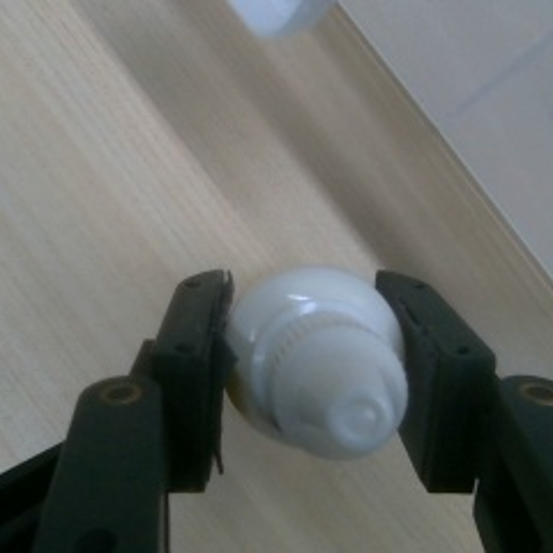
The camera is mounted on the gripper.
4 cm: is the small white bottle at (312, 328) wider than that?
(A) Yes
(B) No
(B) No

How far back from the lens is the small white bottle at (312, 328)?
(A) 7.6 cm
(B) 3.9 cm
(A) 7.6 cm

